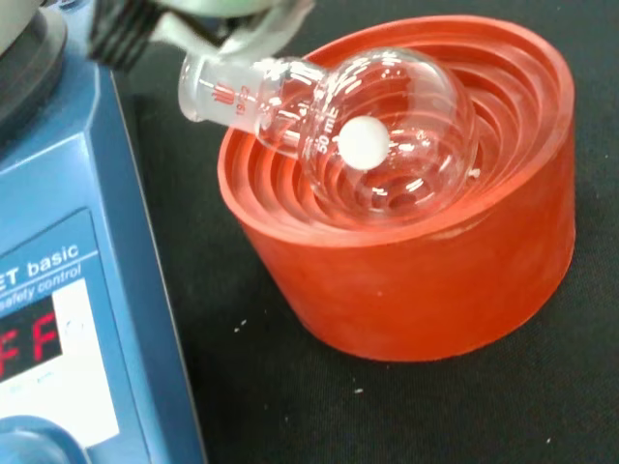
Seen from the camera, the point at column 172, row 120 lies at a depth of 286 mm.
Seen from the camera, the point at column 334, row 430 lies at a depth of 154 mm.
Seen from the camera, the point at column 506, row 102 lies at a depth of 160 mm.
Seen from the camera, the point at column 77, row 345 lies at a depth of 136 mm.
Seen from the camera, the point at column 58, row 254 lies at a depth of 149 mm.
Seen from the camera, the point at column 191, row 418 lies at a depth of 141 mm.
